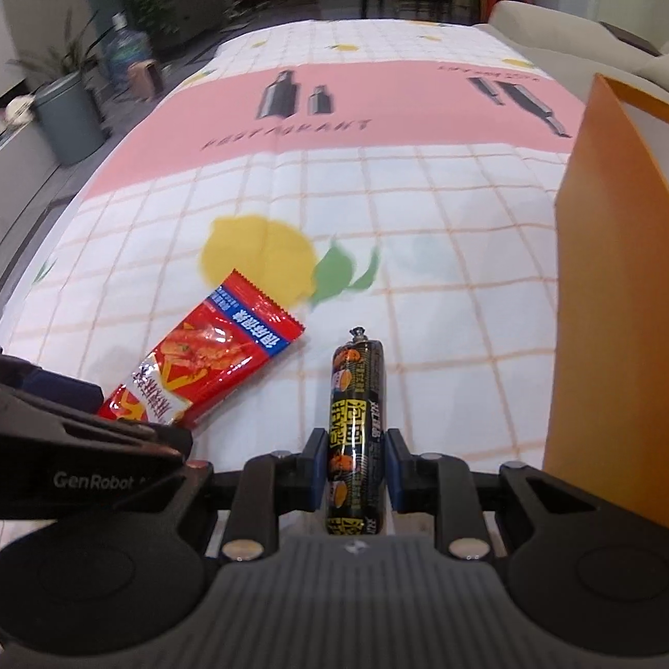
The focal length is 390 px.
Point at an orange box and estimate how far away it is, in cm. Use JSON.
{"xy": [620, 308], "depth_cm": 11.7}
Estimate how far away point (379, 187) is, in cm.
26.6
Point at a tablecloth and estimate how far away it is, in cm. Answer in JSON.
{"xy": [415, 205], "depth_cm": 25.4}
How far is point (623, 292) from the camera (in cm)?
11.7
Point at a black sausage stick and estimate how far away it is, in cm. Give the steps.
Location: (356, 411)
Edge pixels: (330, 430), (382, 431)
Apparent size = sqrt((382 - 330)^2 + (431 - 430)^2) = 52 px
True size: about 1.8 cm
Distance = focal length * true size / apparent size = 390 * 1.8 / 52 = 13.5 cm
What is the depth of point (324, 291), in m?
0.214
